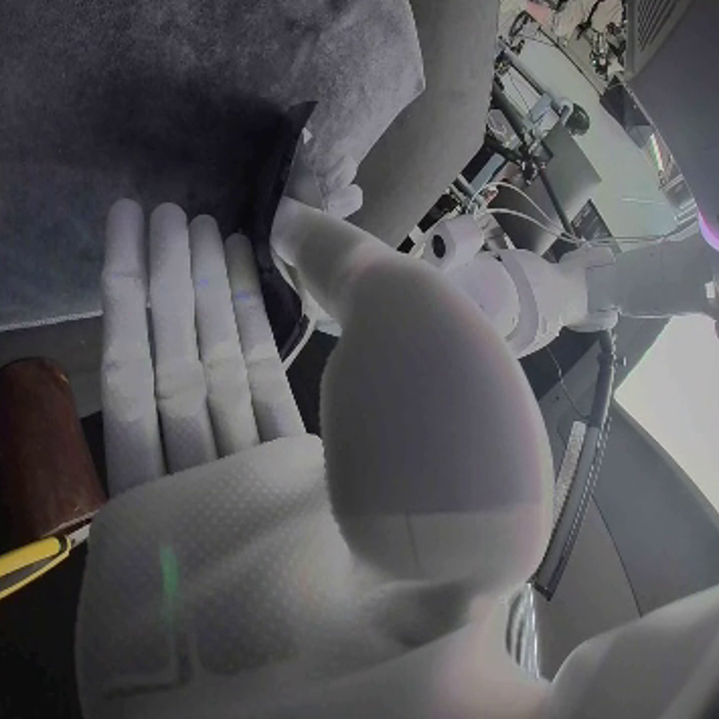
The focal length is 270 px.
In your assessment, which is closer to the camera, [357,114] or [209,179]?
[209,179]

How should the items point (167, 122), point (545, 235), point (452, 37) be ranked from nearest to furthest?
1. point (167, 122)
2. point (452, 37)
3. point (545, 235)

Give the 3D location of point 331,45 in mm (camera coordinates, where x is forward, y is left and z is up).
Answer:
(136, 13, 174)

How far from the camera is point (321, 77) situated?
0.503 ft

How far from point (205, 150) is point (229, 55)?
53mm

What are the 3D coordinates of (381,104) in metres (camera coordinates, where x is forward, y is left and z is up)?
(0.223, -0.030, 0.201)

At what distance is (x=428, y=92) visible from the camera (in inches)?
10.35

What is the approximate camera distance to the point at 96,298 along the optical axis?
5.31 inches

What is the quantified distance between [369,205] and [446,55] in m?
0.202

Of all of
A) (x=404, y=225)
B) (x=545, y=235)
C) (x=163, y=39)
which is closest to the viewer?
(x=163, y=39)

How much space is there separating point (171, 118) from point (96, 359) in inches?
7.66

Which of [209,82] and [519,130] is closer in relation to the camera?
[209,82]

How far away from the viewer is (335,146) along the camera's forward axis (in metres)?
0.225

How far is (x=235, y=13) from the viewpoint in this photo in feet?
0.266

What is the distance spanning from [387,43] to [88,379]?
14.87 inches

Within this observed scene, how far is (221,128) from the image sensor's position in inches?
5.10

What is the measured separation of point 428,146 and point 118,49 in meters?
0.423

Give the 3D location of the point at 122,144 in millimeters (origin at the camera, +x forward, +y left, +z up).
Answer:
(87, 123, 88)

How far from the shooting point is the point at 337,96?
178mm

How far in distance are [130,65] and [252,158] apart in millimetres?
108

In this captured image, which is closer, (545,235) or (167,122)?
(167,122)

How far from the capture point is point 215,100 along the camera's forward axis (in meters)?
0.112

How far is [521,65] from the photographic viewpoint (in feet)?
3.123
